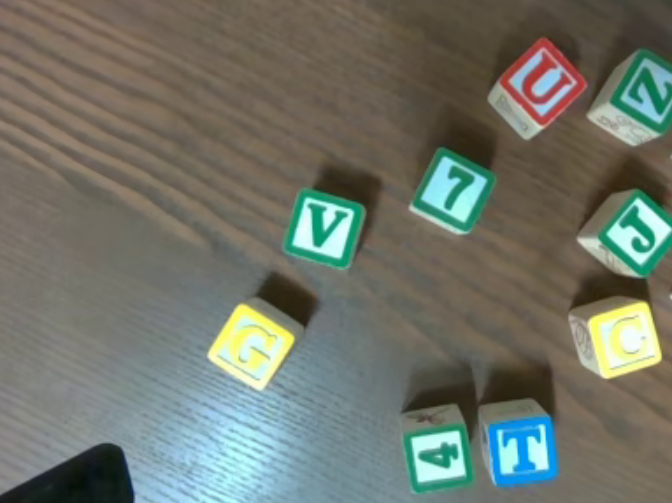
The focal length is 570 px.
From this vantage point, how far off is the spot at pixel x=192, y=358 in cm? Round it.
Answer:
30 centimetres.
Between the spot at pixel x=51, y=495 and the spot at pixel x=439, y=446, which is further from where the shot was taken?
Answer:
The spot at pixel x=439, y=446 is further away.
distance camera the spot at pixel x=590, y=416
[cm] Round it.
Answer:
Estimated at 28 centimetres.
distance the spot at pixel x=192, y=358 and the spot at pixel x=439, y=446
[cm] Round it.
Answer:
~13 centimetres
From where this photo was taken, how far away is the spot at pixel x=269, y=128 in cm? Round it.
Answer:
That's 29 centimetres.
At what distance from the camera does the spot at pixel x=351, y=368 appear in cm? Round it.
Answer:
I'd estimate 29 centimetres.
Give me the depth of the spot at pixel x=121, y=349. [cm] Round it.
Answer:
30 centimetres, roughly.
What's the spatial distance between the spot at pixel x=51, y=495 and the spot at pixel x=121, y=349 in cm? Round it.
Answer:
I'd say 23 centimetres.
